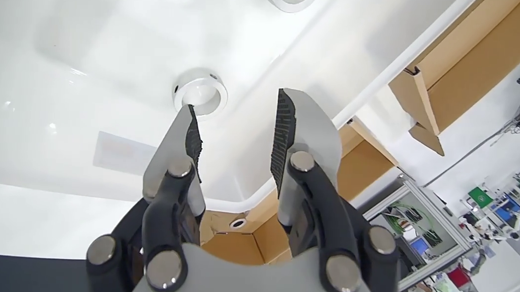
**What is the distance between the camera and the smaller metal collar near (202,91)?**
Estimated at 23.1 cm.

**The shallow white tray near (27,115) is how far from the smaller metal collar near (202,91)?**
It comes to 14.0 cm.

**Looking at the picture, what's the actual width of the smaller metal collar near (202,91)?**
roughly 4.8 cm

